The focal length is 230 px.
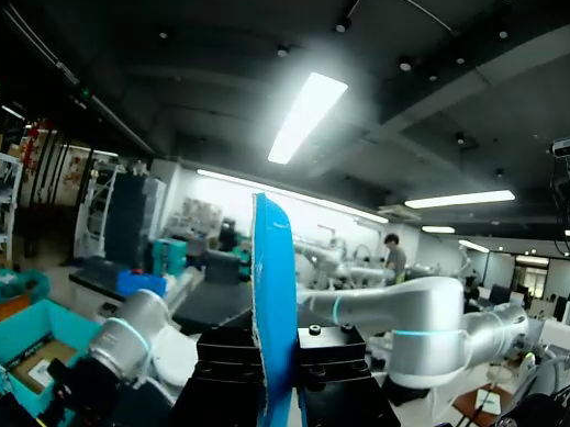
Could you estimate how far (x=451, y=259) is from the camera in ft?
16.210

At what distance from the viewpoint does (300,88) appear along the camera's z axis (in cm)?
185.5

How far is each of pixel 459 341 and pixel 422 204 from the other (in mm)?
4255

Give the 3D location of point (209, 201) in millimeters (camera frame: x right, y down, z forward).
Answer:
(-1610, -265, 4770)

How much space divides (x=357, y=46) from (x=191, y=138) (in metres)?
4.115

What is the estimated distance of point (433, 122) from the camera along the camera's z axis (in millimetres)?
2391

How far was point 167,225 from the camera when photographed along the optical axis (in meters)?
4.489

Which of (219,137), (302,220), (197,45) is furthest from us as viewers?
(302,220)

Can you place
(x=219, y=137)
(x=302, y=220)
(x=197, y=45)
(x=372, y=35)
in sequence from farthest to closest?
1. (x=302, y=220)
2. (x=219, y=137)
3. (x=197, y=45)
4. (x=372, y=35)

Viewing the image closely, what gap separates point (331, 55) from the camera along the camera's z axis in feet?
6.354

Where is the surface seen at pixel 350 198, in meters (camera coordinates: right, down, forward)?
(1.466, -0.347, 5.028)

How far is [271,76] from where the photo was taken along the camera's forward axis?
241.5 cm

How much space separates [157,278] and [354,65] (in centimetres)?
259.0

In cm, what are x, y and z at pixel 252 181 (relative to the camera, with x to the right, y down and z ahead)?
(-70.5, -68.7, 494.4)

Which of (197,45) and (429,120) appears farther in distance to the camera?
(429,120)

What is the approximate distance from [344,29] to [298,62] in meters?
0.759

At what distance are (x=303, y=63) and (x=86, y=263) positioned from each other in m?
2.806

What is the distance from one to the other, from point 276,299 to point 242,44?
2.765 meters

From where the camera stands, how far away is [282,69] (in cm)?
233.3

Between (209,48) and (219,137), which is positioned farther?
(219,137)

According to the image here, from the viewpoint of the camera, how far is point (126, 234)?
154.5 centimetres

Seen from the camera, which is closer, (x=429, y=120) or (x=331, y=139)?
(x=429, y=120)

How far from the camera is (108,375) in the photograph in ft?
0.670
